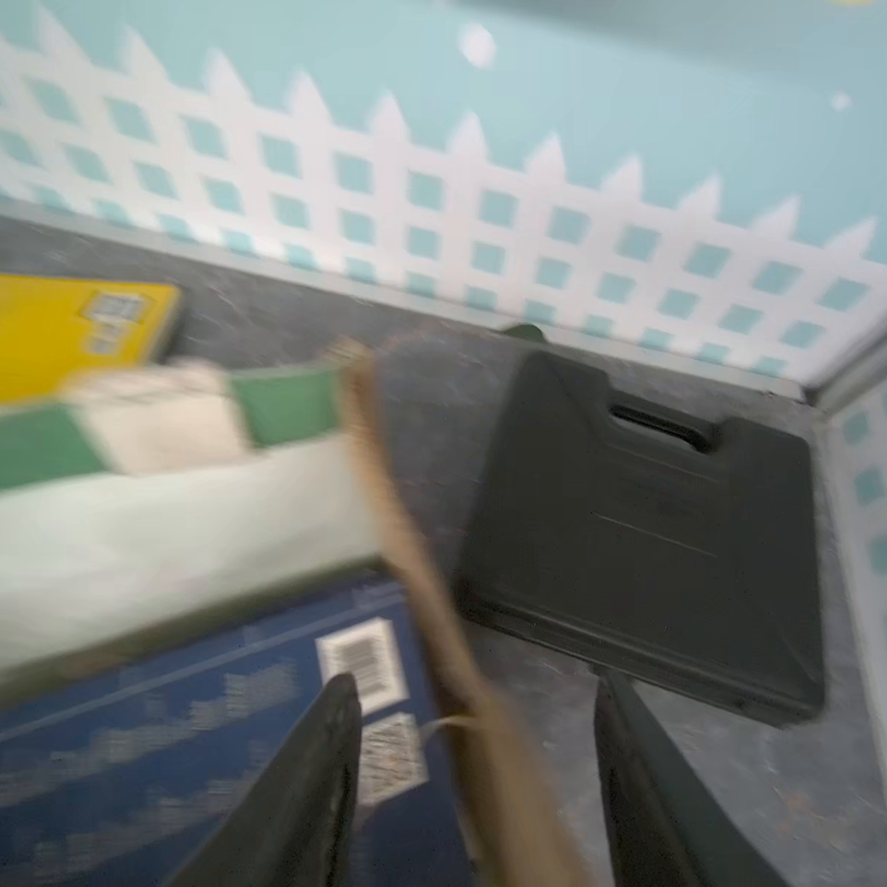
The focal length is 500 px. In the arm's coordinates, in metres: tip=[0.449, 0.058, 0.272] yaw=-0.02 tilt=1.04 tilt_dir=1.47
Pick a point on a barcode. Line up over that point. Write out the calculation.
Barcode: at (361, 651)
Spot straight below the gripper: (436, 743)
Offset right in the image ~ -0.037 m
Offset up in the image ~ 0.033 m
Image right, in the arm's axes = (cos(yaw), sin(yaw)) = (cos(-0.02), sin(-0.02)) = (1.000, -0.020)
Image up, in the arm's axes = (-sin(yaw), cos(yaw)) = (0.020, 1.000)
Move = offset right * image right + offset up * image up = -0.037 * (1.000, -0.020) + 0.033 * (0.020, 1.000) = (-0.036, 0.034) m
Goal = tip + move = (0.449, 0.058) + (-0.036, 0.034) = (0.413, 0.092) m
Distance to move = sqrt((-0.036)**2 + 0.034**2) = 0.050 m
Already lined up (within 0.02 m)? 0.050 >= 0.02, so no
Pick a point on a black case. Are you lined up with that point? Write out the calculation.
Black case: at (642, 543)
Spot straight below the gripper: (436, 743)
Offset right in the image ~ 0.131 m
Offset up in the image ~ 0.108 m
Image right, in the arm's axes = (cos(yaw), sin(yaw)) = (cos(-0.02), sin(-0.02)) = (1.000, -0.020)
Image up, in the arm's axes = (-sin(yaw), cos(yaw)) = (0.020, 1.000)
Move = offset right * image right + offset up * image up = 0.131 * (1.000, -0.020) + 0.108 * (0.020, 1.000) = (0.133, 0.105) m
Goal = tip + move = (0.449, 0.058) + (0.133, 0.105) = (0.582, 0.163) m
Distance to move = sqrt(0.133**2 + 0.105**2) = 0.169 m
Lined up (within 0.02 m)? 0.169 >= 0.02, so no
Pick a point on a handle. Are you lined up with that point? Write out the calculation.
Handle: at (667, 420)
Spot straight below the gripper: (436, 743)
Offset right in the image ~ 0.175 m
Offset up in the image ~ 0.211 m
Image right, in the arm's axes = (cos(yaw), sin(yaw)) = (cos(-0.02), sin(-0.02)) = (1.000, -0.020)
Image up, in the arm's axes = (-sin(yaw), cos(yaw)) = (0.020, 1.000)
Move = offset right * image right + offset up * image up = 0.175 * (1.000, -0.020) + 0.211 * (0.020, 1.000) = (0.179, 0.207) m
Goal = tip + move = (0.449, 0.058) + (0.179, 0.207) = (0.628, 0.265) m
Distance to move = sqrt(0.179**2 + 0.207**2) = 0.274 m
Lined up (within 0.02 m)? 0.274 >= 0.02, so no
